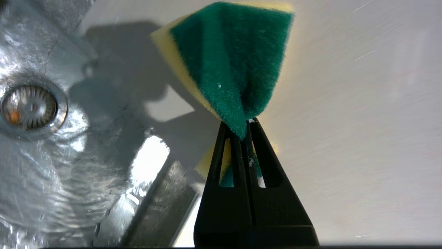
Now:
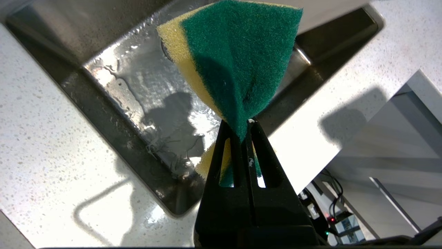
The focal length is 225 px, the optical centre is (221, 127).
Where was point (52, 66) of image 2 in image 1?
out of view
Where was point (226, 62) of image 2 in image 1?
on the gripper
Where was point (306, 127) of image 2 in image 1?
hidden
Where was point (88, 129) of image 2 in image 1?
out of view
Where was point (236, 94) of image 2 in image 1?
on the gripper
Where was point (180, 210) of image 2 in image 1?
out of view
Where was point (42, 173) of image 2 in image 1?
out of view
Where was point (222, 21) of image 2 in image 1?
on the gripper
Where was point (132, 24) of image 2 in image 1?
out of view
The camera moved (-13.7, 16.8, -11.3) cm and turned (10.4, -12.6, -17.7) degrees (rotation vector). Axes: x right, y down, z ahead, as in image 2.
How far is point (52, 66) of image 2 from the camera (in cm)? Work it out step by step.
In image 1: out of view, so can't triangulate
Estimated depth ~ 37.8 cm
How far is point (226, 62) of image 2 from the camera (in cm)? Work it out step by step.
In image 1: it moves with the camera, so can't triangulate
Estimated depth ~ 8.2 cm
